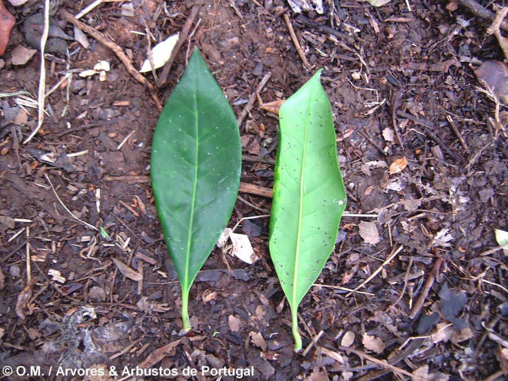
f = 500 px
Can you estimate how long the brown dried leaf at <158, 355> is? 23 mm
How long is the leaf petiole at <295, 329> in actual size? 21 mm
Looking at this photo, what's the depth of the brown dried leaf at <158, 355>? 245 mm
